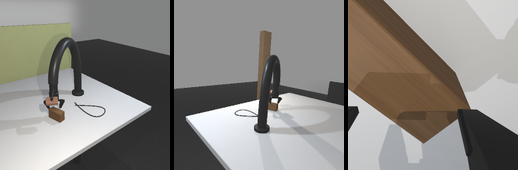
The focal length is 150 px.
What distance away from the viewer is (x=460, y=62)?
5.32 inches

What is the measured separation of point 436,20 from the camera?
0.12 meters

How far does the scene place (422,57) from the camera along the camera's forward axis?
8.2cm

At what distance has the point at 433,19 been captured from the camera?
0.391ft

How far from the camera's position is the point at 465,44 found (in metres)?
0.13

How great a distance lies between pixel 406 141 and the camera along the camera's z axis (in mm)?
175

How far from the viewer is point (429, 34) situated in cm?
12.4

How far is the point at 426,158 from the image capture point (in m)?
0.19

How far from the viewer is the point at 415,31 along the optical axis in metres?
0.12
